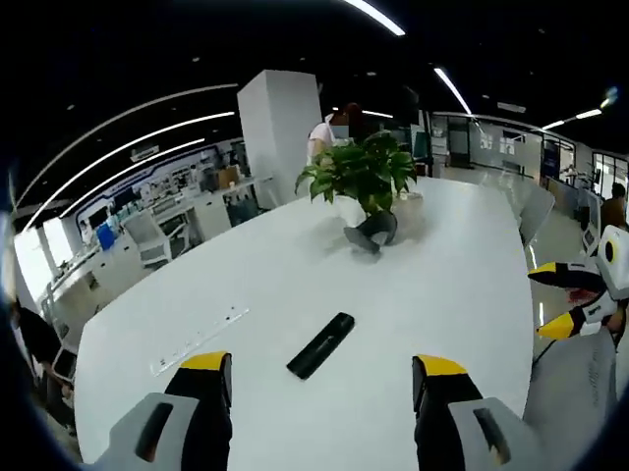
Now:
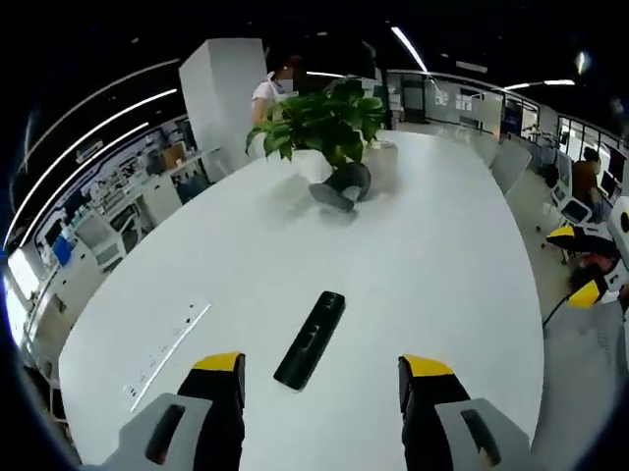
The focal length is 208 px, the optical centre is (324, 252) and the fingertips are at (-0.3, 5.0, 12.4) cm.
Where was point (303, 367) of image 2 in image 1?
[312, 362]
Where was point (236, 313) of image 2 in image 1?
[268, 319]
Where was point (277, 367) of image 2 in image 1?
[291, 359]
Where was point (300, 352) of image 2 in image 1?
[312, 351]
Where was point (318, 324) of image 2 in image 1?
[330, 335]
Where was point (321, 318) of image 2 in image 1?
[333, 331]
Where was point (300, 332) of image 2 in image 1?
[315, 338]
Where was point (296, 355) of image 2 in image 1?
[308, 353]
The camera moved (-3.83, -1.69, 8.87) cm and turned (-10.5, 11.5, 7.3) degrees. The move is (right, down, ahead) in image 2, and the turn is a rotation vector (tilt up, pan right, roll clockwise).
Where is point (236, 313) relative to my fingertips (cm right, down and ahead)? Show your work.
Same point in image 1: (268, 319)
Lens distortion: small
Without the rotation = (268, 319) rotated by (10.5, -11.5, -7.3) degrees = (231, 291)
Shift in y = 291 - 313 = -22 px
Pixels from centre = 291 - 252 = 39 px
Depth = (focal length * move down - pixels from centre * move ahead) / shift = (208 * (-1.69) - 39 * 8.87) / (-22) = (-351.52 - 345.93) / (-22) = -697.45 / (-22) = 31.7 cm
Right of the camera ~ -14.9 cm
Down from the camera ~ 10.4 cm
Offset = (right, down, depth) - fingertips = (-14.9, 10.4, 31.7) - (-0.3, 5.0, 12.4) = (-14.6, 5.4, 19.3) cm
Would closing now pinch that exact spot? no
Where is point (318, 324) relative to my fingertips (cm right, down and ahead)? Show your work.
Same point in image 1: (330, 335)
Lens distortion: too large to triangulate
Estimated depth ~ 27.2 cm
Right of the camera ~ -0.8 cm
Down from the camera ~ 9.9 cm
Offset = (right, down, depth) - fingertips = (-0.8, 9.9, 27.2) - (-0.3, 5.0, 12.4) = (-0.5, 4.9, 14.8) cm
Would closing now pinch that exact spot? no
